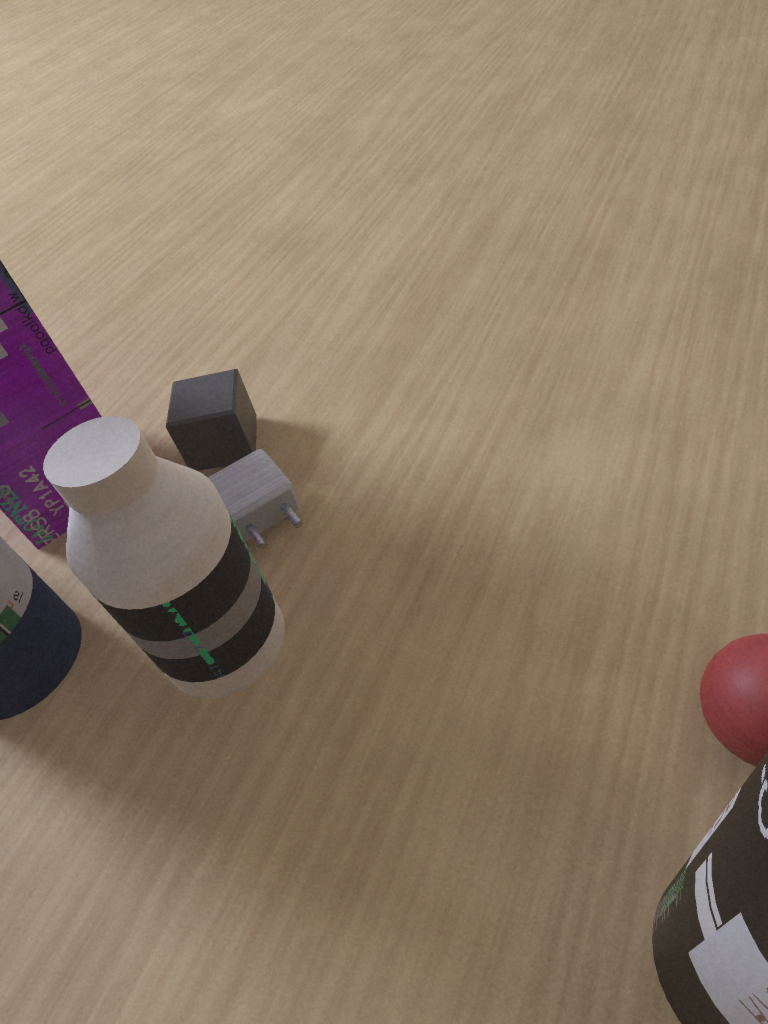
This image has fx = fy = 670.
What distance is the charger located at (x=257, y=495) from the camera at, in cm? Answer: About 31 centimeters.
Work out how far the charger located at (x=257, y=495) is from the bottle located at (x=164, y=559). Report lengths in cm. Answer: About 11 centimeters.
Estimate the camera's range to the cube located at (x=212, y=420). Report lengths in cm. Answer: About 33 centimeters.
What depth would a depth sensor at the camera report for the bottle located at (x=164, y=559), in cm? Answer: About 21 centimeters.
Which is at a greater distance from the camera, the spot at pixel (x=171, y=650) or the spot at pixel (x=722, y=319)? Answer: The spot at pixel (x=722, y=319).
